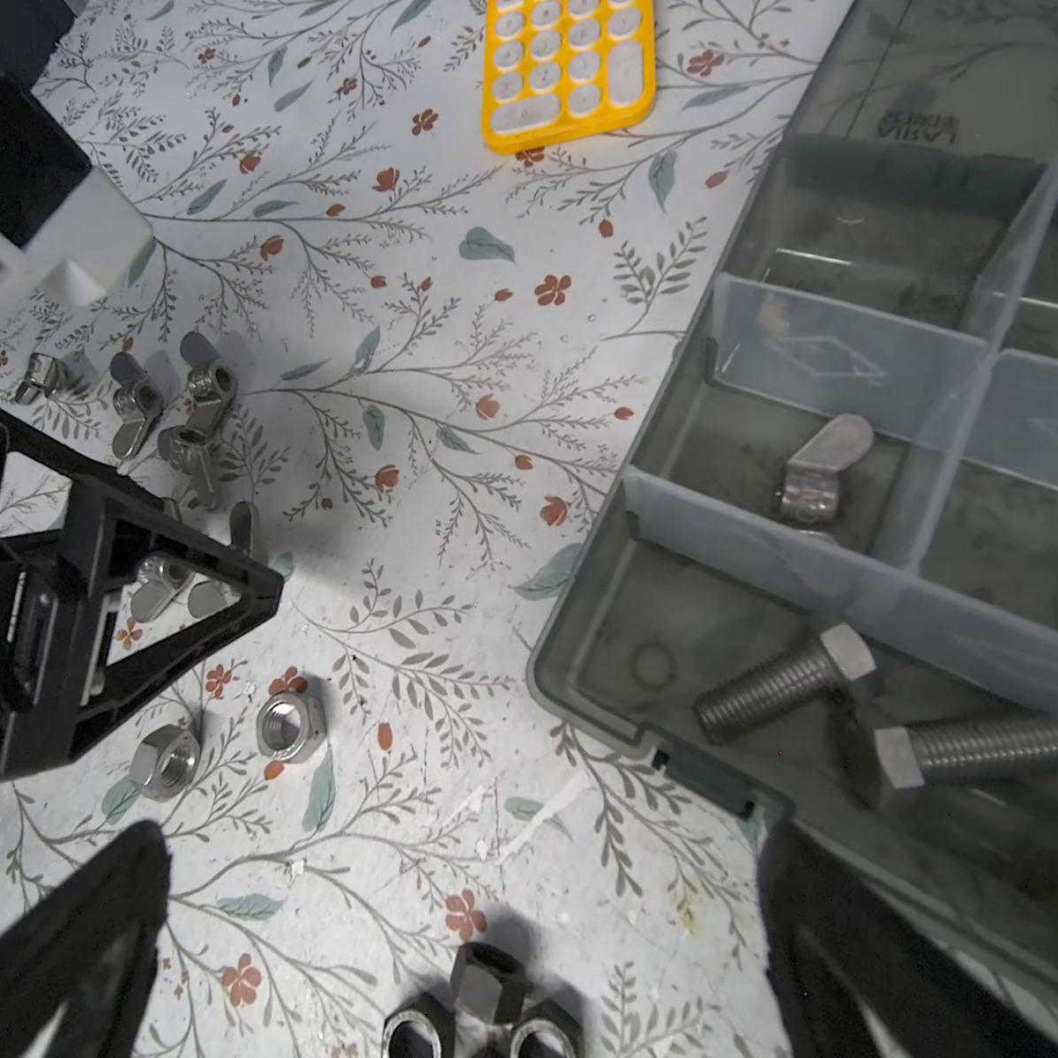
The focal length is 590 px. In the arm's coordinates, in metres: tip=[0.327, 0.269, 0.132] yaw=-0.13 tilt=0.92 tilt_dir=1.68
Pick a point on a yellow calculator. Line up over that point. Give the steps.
Yellow calculator: at (568, 53)
Where the gripper would land: (566, 821)
Gap right in the image: about 0.032 m
Gap up in the image: about 0.328 m
Image right, in the arm's axes = (cos(yaw), sin(yaw)) = (cos(-0.13), sin(-0.13)) = (0.992, -0.130)
Image up, in the arm's axes = (-sin(yaw), cos(yaw)) = (0.130, 0.992)
Move = gap right * image right + gap up * image up = 0.032 * (0.992, -0.130) + 0.328 * (0.130, 0.992) = (0.074, 0.321) m
New position = tip + move = (0.327, 0.269) + (0.074, 0.321) = (0.401, 0.590) m
Length of the move = sqrt(0.074^2 + 0.321^2) = 0.329 m
Lined up to begin with (within 0.02 m)? 0.329 >= 0.02, so no
